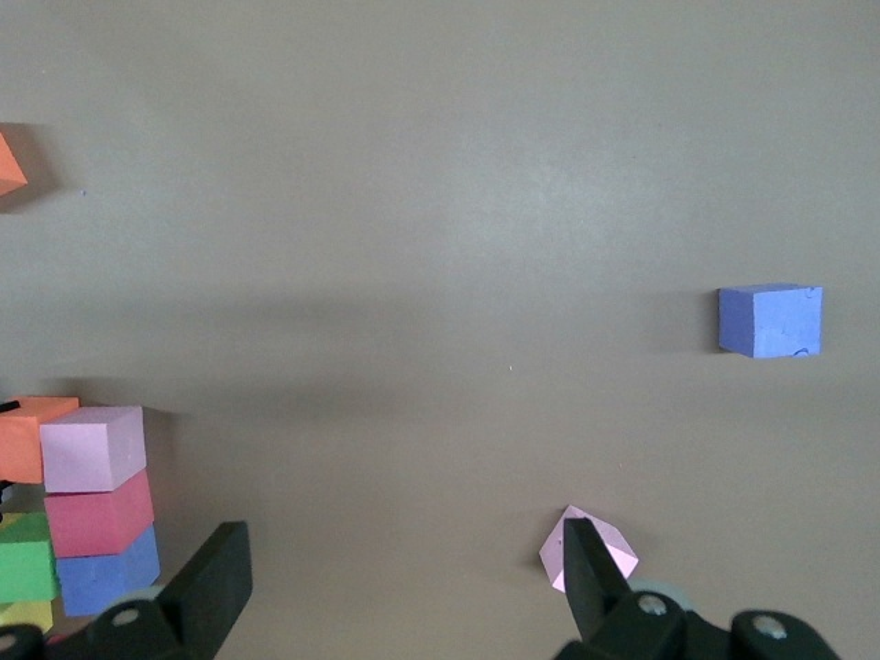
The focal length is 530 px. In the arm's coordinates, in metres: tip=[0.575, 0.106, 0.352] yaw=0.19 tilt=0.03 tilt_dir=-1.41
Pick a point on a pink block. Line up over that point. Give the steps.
Pink block: pixel (92, 446)
Going straight down, the gripper lands at: (428, 341)
Offset right in the image: about -0.295 m
Offset up in the image: about -0.079 m
Image right, in the arm's axes = (cos(yaw), sin(yaw)) = (cos(0.19), sin(0.19)) = (0.982, 0.189)
Image up, in the arm's axes = (-sin(yaw), cos(yaw)) = (-0.189, 0.982)
Move = offset right * image right + offset up * image up = -0.295 * (0.982, 0.189) + (-0.079) * (-0.189, 0.982) = (-0.275, -0.133) m
New position = tip + move = (0.575, 0.106) + (-0.275, -0.133) = (0.300, -0.027) m
Length of the move = sqrt((-0.275)^2 + (-0.133)^2) = 0.305 m
Already lined up (within 0.02 m)? 0.305 >= 0.02, so no
